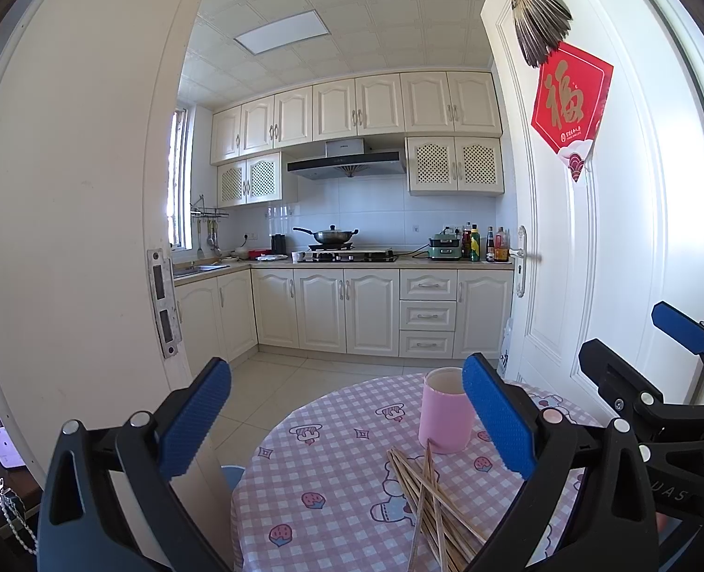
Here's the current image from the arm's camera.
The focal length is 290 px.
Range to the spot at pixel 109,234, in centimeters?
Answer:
22
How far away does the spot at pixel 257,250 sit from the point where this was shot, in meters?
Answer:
2.74
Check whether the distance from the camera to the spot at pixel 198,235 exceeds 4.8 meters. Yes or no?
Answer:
no
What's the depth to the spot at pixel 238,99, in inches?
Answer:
84
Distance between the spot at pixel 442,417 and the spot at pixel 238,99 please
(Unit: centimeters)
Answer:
289
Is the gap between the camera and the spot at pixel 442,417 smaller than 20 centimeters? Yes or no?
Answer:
no
